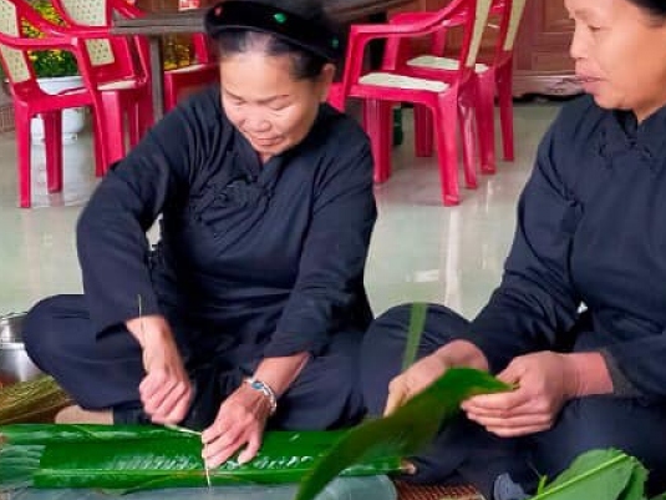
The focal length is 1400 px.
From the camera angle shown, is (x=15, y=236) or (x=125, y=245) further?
(x=15, y=236)

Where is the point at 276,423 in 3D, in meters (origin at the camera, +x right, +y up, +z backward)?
(-0.09, -0.27, -2.16)

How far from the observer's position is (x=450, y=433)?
6.64 feet

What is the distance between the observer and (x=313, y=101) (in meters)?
2.13

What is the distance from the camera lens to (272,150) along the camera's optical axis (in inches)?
87.0

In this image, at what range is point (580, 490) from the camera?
4.54 ft

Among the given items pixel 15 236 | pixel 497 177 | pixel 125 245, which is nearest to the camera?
pixel 125 245

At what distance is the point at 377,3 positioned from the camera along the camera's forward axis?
5.17 metres

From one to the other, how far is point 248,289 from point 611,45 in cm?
83

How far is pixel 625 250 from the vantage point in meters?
1.93

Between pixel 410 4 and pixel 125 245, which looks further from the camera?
pixel 410 4

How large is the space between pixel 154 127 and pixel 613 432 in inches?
36.5

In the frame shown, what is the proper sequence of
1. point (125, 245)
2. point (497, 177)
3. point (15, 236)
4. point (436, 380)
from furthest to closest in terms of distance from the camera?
point (497, 177)
point (15, 236)
point (125, 245)
point (436, 380)

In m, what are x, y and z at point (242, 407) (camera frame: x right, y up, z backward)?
(-0.13, -0.22, -2.00)

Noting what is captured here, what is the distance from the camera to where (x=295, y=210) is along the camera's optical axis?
2265 millimetres

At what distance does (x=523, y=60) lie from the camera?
24.7ft

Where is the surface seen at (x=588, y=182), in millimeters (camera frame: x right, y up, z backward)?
(352, 93, -1969)

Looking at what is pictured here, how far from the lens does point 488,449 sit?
201cm

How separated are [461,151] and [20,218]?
1.73 metres

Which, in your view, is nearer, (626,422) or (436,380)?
(436,380)

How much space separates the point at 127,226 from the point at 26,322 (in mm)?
328

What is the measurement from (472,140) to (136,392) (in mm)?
2888

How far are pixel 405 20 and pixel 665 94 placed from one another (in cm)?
308
